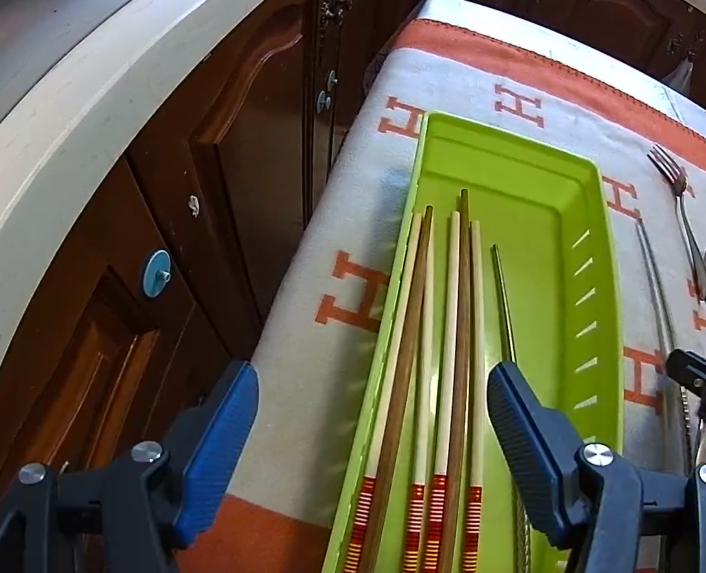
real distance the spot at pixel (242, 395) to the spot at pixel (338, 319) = 11.5 cm
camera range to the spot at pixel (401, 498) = 17.7 cm
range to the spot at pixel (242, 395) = 10.7 cm
